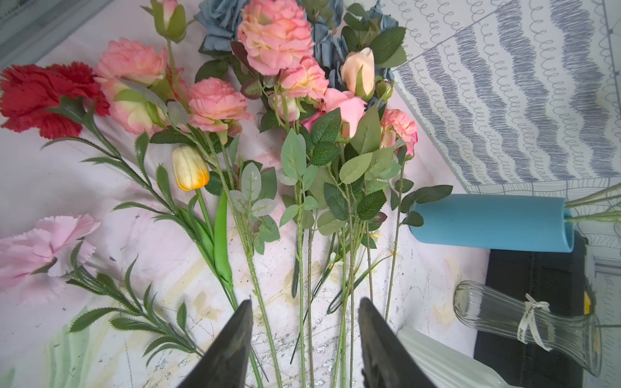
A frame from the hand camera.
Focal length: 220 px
Which side of the pale pink carnation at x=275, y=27, left or right as the camera sees it, would you poke so that it slides farther from the blue vase?
Answer:
right
With pixel x growing to the right, is the x of the pale pink carnation minus the x of the blue vase positive or negative?
Answer:
negative
If the two were slid sideways, each keeping its distance from the camera, until they overlapped in the picture, which of the pale pink carnation or the blue vase would be on top?
Answer:
the pale pink carnation
